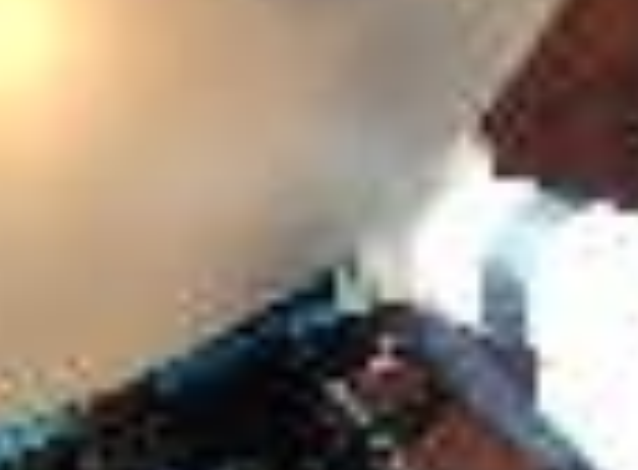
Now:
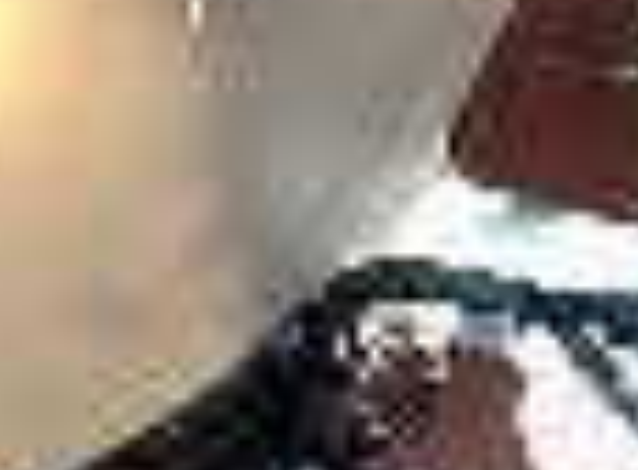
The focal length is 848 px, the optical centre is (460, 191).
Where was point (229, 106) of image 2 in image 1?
[272, 66]
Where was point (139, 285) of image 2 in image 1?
[158, 235]
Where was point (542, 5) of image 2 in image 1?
[586, 40]
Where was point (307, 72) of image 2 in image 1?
[353, 45]
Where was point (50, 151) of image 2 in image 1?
[90, 83]
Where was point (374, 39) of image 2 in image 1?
[423, 22]
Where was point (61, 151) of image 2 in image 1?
[101, 85]
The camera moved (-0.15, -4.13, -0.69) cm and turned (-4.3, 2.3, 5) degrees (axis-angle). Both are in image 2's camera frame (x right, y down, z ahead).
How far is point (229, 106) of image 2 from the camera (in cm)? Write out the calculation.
Same point in image 1: (272, 66)
Lens distortion: small
Without the rotation = (272, 66) rotated by (4.3, -2.3, -5) degrees = (220, 17)
Disparity in y = 17 - 106 = -89 px
Pixels from centre = 17 - 191 = -174 px
Depth = (focal length * move down - pixels from centre * move ahead) / disparity = (848 * (-4.13) - (-174) * (-0.69)) / (-89) = (-3502.24 - 120.06) / (-89) = -3622.3 / (-89) = 40.7 cm
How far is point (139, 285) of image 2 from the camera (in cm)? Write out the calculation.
Same point in image 1: (158, 235)
Lens distortion: too large to triangulate
Estimated depth: about 39.5 cm
